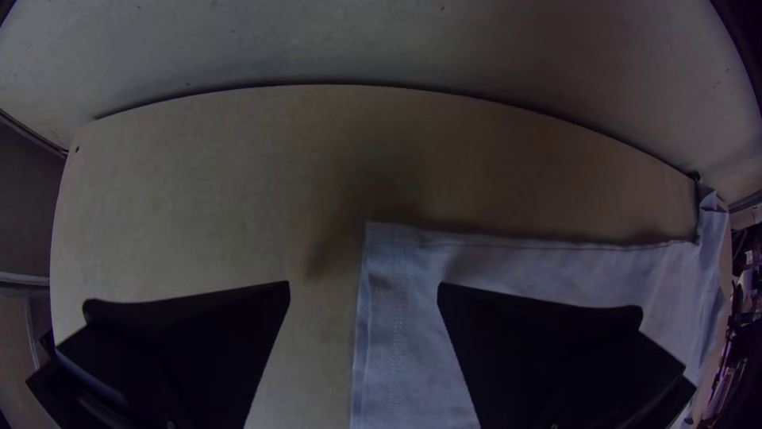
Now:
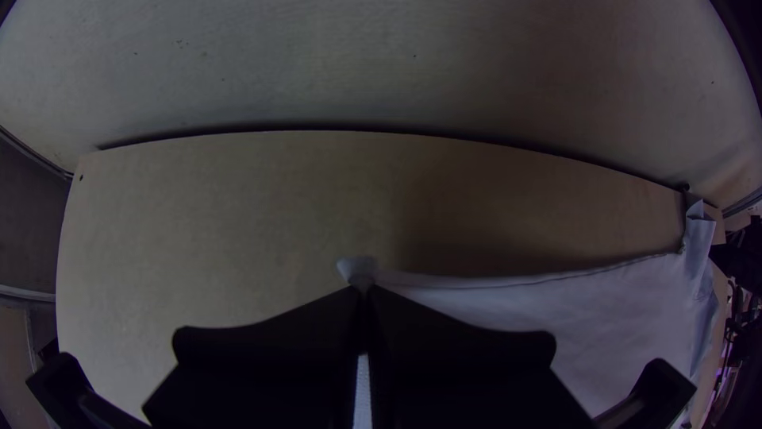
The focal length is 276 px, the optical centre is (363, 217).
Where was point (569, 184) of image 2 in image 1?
[592, 156]
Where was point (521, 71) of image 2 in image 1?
[549, 34]
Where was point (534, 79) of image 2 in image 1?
[562, 43]
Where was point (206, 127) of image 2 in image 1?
[212, 87]
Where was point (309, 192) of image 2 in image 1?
[327, 148]
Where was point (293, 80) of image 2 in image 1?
[310, 31]
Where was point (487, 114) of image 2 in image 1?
[513, 77]
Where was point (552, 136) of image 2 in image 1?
[574, 106]
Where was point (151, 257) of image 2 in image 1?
[148, 225]
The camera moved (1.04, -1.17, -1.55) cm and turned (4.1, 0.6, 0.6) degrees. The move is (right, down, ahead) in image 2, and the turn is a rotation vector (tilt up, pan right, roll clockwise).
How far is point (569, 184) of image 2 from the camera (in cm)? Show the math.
Match in image 1: (592, 156)
Lens distortion: too large to triangulate
Depth ≈ 17.5 cm
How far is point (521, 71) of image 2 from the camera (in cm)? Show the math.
Match in image 1: (549, 34)
Lens distortion: too large to triangulate
Depth ≈ 12.7 cm
